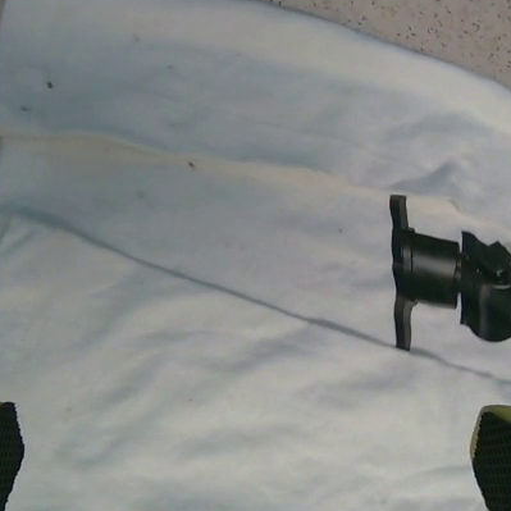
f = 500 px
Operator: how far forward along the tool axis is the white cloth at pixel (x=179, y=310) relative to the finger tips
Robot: 11.8 centimetres
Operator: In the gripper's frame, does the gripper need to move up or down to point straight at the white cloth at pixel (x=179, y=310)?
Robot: down
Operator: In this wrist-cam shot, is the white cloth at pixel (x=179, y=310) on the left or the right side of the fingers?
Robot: left
